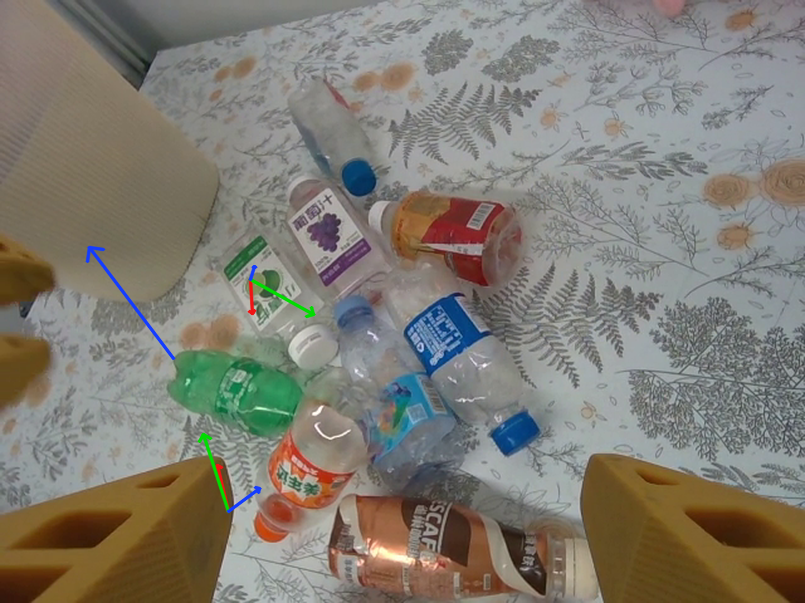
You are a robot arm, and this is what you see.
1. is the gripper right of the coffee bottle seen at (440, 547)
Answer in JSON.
{"answer": false}
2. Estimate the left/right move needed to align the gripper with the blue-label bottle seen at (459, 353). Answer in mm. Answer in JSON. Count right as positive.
{"right_mm": 38}
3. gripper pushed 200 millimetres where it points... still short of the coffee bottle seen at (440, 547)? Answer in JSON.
{"answer": false}
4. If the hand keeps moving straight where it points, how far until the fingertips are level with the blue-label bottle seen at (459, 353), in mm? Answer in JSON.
{"answer_mm": 222}
